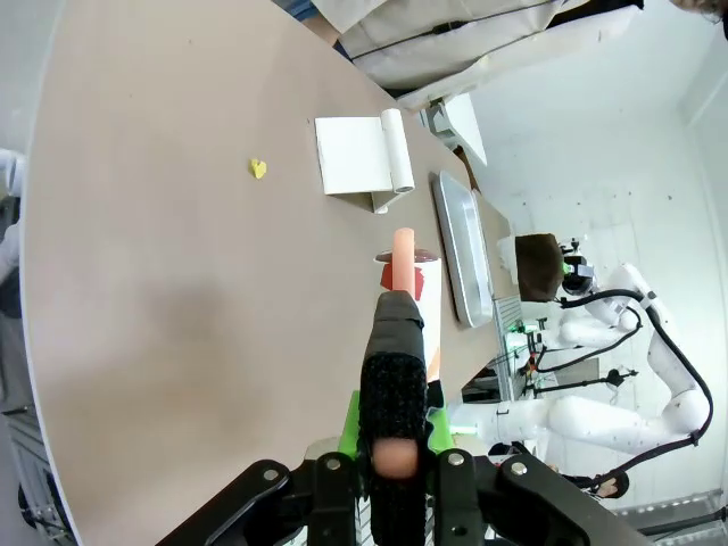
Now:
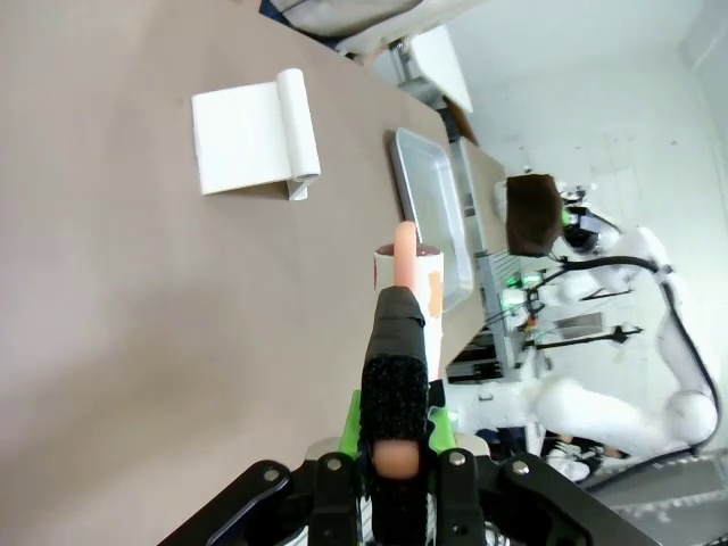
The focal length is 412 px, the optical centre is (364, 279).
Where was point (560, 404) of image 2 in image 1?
[571, 413]
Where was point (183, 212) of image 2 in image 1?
[312, 203]
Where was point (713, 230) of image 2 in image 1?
[707, 280]
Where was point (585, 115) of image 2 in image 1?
[586, 172]
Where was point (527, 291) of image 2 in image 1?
[529, 335]
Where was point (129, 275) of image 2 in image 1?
[280, 240]
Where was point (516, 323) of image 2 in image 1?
[519, 365]
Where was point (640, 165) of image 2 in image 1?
[638, 220]
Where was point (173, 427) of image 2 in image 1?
[301, 367]
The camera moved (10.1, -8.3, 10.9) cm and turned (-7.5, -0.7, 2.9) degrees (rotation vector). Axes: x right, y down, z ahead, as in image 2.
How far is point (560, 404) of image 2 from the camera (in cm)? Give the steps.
Match in image 1: (571, 413)
Lens distortion: too large to triangulate
Estimated depth ~ 79.6 cm
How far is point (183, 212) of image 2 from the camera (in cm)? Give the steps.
Match in image 1: (312, 203)
Lens distortion: too large to triangulate
Estimated depth ~ 33.9 cm
